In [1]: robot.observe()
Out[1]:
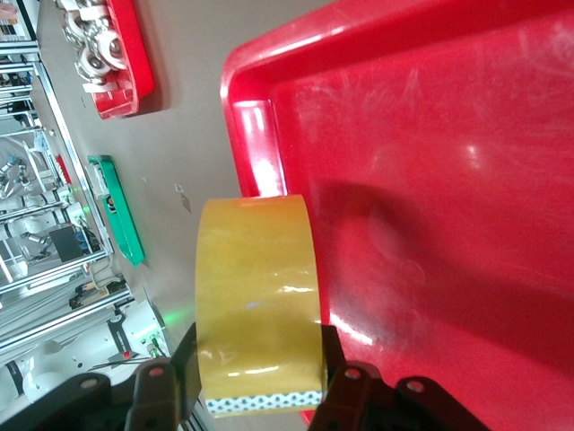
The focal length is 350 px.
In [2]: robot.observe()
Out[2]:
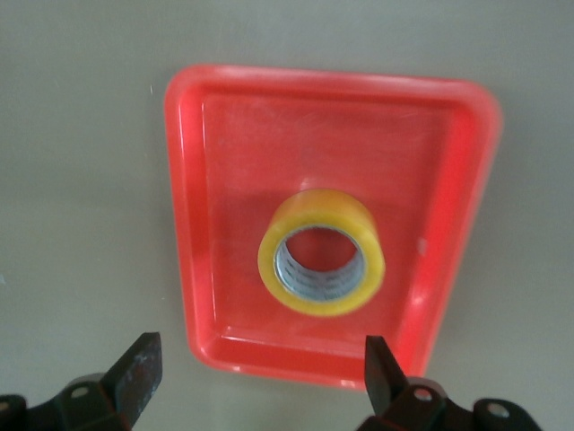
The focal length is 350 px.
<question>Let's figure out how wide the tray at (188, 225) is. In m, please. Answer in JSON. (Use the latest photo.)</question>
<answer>{"answer_m": 0.265}</answer>
